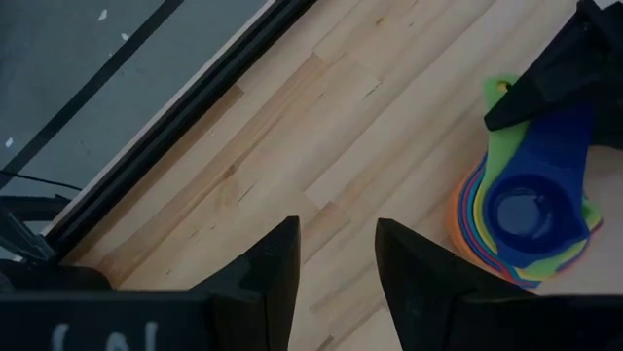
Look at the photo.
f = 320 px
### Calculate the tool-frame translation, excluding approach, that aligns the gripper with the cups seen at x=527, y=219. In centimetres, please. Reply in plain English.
The alignment correction needed for the cups seen at x=527, y=219 in the gripper's own frame is 13cm to the right and 4cm down.

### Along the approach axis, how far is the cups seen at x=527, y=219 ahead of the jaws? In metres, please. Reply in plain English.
The fingertips would come level with the cups seen at x=527, y=219 after a forward move of 0.09m.

